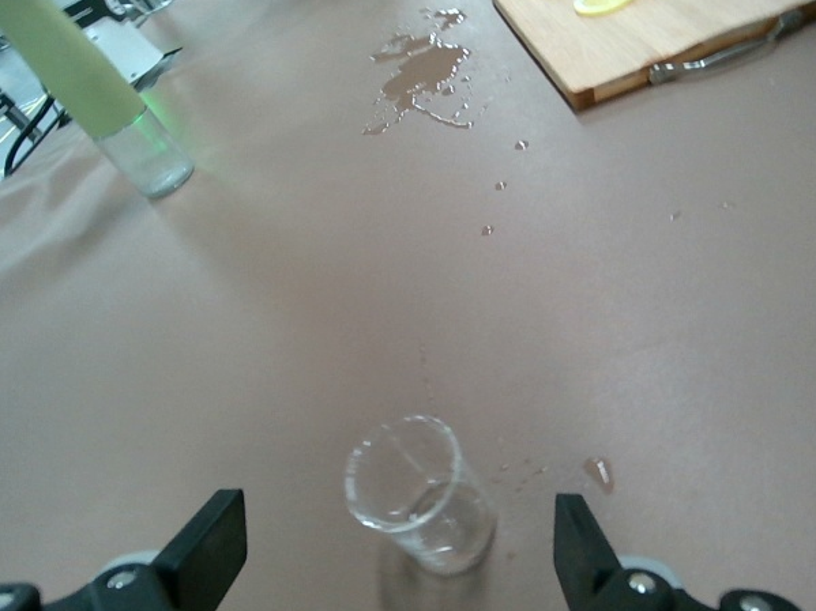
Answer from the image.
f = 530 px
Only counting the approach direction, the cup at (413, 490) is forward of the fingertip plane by 4 inches.
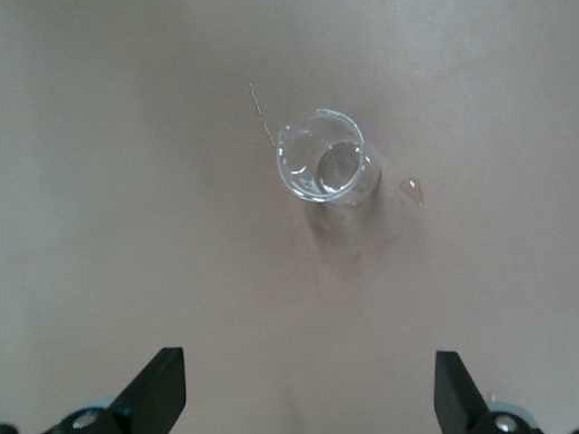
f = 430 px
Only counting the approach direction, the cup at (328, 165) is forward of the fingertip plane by 5 inches.
